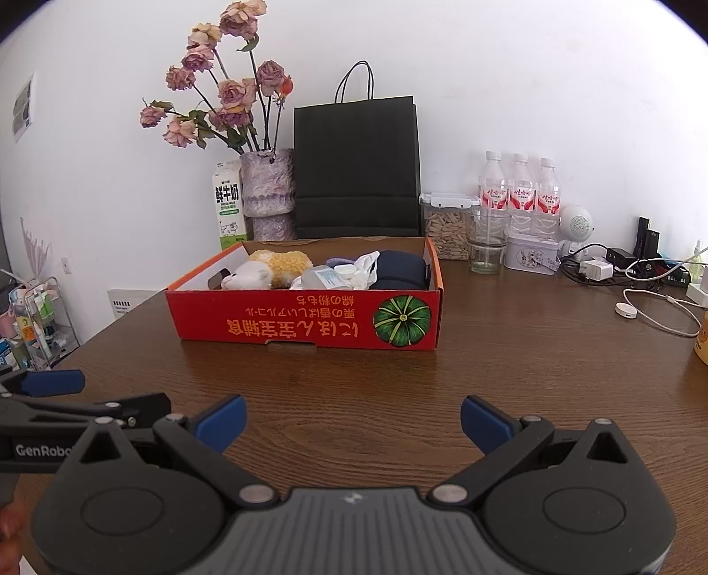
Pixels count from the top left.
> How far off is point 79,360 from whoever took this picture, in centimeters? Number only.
34.7
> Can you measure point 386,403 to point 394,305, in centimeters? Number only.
9.7
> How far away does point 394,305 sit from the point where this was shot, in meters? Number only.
0.320
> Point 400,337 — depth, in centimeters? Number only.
33.8
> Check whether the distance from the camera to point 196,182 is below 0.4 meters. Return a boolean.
False
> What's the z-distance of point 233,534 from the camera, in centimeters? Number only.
4.2
